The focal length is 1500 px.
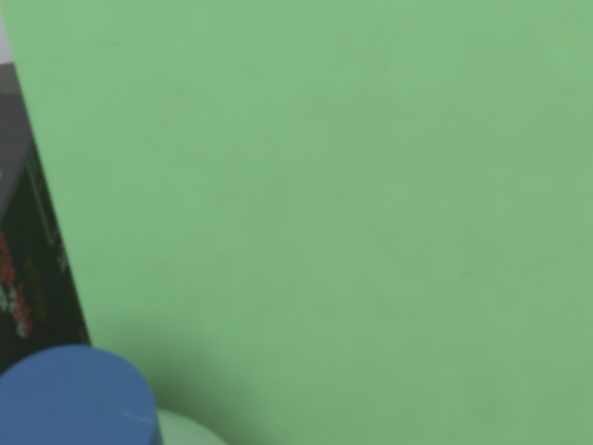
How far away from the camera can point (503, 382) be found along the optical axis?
0.963ft

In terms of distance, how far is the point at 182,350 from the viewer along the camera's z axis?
294 millimetres

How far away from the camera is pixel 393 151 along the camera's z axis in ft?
0.798

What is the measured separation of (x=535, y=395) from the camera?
29.6cm

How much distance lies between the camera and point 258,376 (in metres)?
0.299

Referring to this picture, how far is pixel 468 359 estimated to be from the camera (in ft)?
0.946

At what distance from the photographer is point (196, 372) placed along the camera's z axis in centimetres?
30.0
